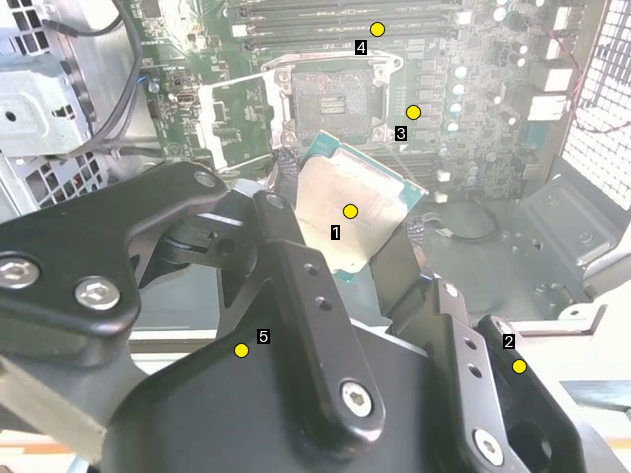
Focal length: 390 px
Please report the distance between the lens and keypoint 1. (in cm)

The camera is separated from keypoint 1 by 14.5 cm.

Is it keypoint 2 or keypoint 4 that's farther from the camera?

Of keypoint 2 and keypoint 4, the one sitting further away is keypoint 4.

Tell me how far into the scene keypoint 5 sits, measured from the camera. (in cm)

Measured from the camera, keypoint 5 is 6.7 cm away.

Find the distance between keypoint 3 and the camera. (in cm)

The distance between the lens and keypoint 3 is 29.9 cm.

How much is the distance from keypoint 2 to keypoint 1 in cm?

Straight-line distance, keypoint 2 to keypoint 1: 7.3 cm.

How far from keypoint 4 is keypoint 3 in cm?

The estimated distance from keypoint 4 to keypoint 3 is 6.7 cm.

